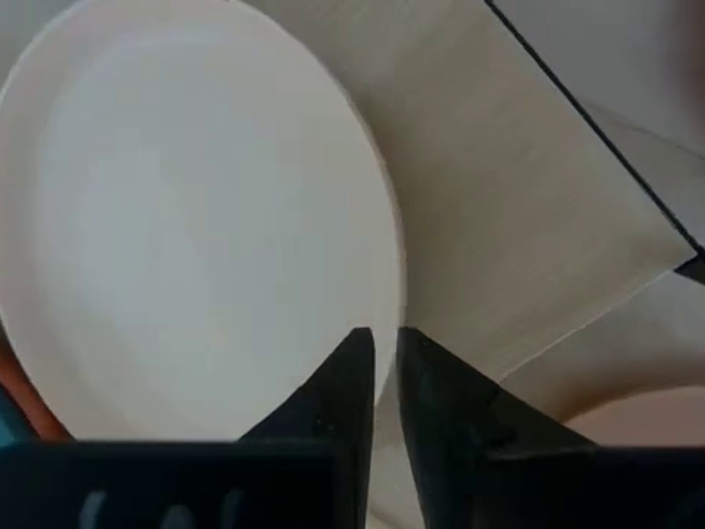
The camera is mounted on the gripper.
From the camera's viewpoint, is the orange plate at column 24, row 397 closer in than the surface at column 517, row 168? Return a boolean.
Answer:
False
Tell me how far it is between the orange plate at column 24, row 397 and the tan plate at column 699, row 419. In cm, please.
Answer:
28.2
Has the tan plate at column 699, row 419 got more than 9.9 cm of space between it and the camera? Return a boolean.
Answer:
True
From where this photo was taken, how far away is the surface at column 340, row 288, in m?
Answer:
0.169
